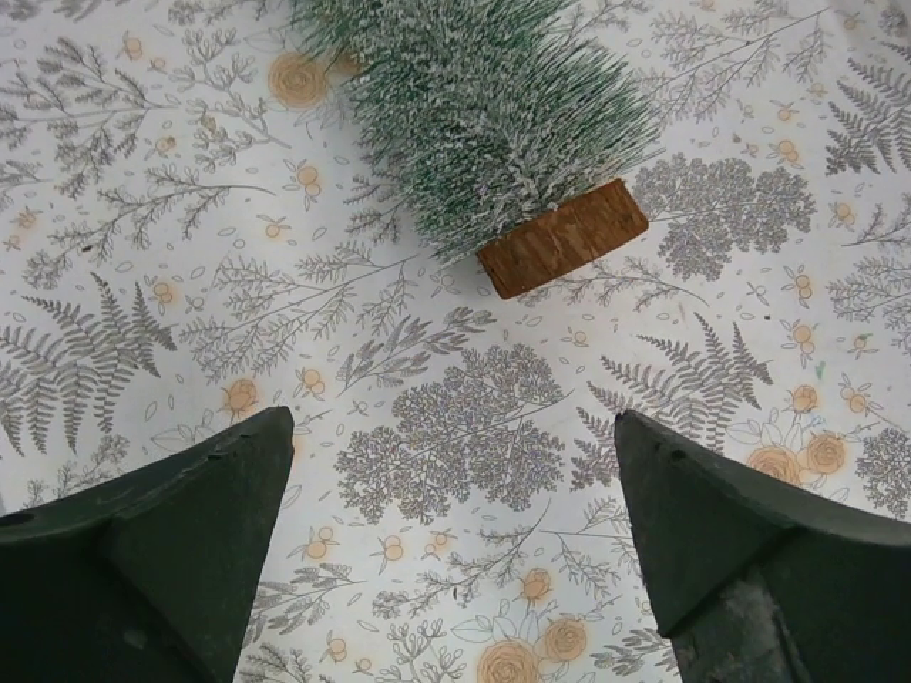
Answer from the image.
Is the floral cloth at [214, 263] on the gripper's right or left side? left
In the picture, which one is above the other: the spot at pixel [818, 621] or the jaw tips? the jaw tips
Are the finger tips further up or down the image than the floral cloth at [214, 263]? down
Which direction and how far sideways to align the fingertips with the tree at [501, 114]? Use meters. right: 0.021 m
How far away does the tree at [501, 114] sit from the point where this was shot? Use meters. around 0.253 m
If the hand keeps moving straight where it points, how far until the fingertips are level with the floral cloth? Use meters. around 0.184 m
